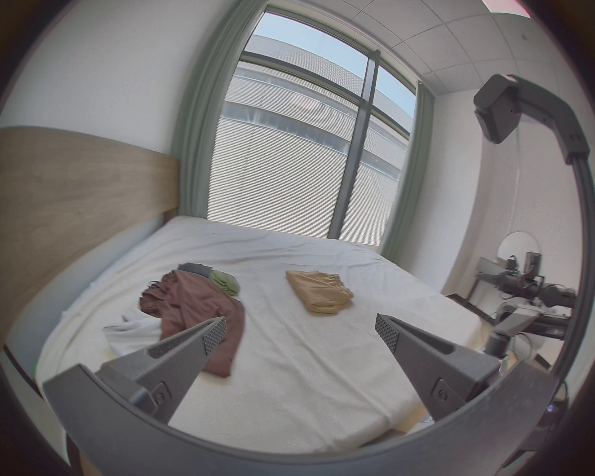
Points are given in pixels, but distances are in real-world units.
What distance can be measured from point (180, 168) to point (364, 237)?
6.874ft

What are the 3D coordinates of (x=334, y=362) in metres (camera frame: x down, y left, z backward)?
(0.342, -0.102, -0.371)

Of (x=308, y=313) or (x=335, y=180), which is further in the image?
(x=335, y=180)

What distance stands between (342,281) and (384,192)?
1571 mm

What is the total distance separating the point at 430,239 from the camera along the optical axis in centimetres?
168.4

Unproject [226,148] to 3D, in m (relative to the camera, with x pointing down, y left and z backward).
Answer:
(-0.818, 0.650, -1.266)

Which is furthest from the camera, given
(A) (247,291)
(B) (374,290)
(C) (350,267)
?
(C) (350,267)

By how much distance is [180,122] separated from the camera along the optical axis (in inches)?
36.65

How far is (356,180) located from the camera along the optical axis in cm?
168.7

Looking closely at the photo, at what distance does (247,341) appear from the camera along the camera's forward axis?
0.381 meters

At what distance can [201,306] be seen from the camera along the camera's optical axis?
37.8cm

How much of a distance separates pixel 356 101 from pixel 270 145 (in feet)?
3.856

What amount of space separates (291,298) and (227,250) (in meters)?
0.469

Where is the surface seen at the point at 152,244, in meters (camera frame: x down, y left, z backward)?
(0.031, 0.734, -0.642)

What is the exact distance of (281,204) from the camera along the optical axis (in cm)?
160.4

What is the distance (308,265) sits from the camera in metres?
0.939

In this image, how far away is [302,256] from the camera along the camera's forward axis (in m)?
1.051

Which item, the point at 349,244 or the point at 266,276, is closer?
the point at 266,276

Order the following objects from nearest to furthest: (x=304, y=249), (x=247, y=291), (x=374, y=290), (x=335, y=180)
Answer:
(x=247, y=291) < (x=374, y=290) < (x=304, y=249) < (x=335, y=180)

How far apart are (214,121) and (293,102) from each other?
79.9 centimetres

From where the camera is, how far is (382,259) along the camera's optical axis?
145.8 centimetres

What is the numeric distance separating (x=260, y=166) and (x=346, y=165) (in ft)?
3.135
